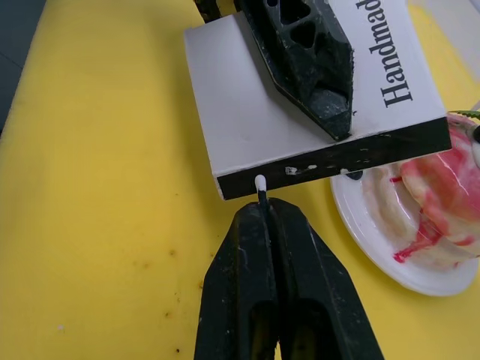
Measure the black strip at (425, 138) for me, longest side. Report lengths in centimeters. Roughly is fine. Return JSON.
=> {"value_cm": 8}
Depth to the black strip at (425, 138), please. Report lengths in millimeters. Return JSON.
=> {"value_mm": 99}
